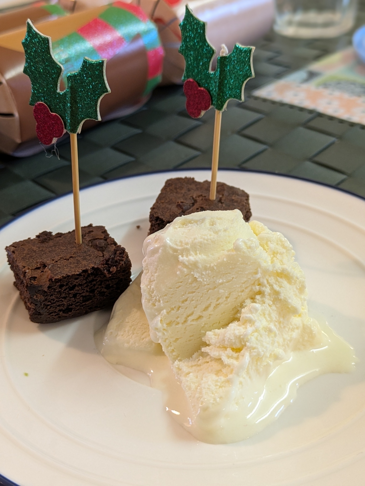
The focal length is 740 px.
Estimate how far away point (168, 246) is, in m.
0.277
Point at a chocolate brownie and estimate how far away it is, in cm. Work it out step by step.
Location: (68, 273)
Edges: (15, 279), (130, 266)
Span in pixels = sqrt((130 - 15)^2 + (279 - 266)^2) = 116 px
Physical span ≈ 4.8 cm
Depth = focal length * physical span / span in pixels = 740 * 4.8 / 116 = 30.6 cm
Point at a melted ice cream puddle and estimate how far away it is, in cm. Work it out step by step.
Location: (229, 410)
Edges: (101, 352), (348, 371)
Span in pixels = sqrt((348 - 101)^2 + (371 - 352)^2) = 248 px
Physical span ≈ 9.4 cm
Depth = focal length * physical span / span in pixels = 740 * 9.4 / 248 = 28.0 cm
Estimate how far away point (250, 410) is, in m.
0.266
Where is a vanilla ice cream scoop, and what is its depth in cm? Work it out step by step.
Location: (222, 326)
Edges: (160, 231), (278, 413)
Span in pixels = sqrt((278 - 160)^2 + (413 - 231)^2) = 217 px
Physical span ≈ 8.2 cm
Depth = focal length * physical span / span in pixels = 740 * 8.2 / 217 = 28.0 cm
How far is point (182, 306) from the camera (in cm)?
28.1
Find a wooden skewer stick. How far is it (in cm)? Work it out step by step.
Location: (75, 187)
Edges: (73, 133), (78, 244)
Span in pixels = sqrt((78 - 73)^2 + (244 - 133)^2) = 111 px
Physical span ≈ 4.6 cm
Depth = focal length * physical span / span in pixels = 740 * 4.6 / 111 = 30.7 cm
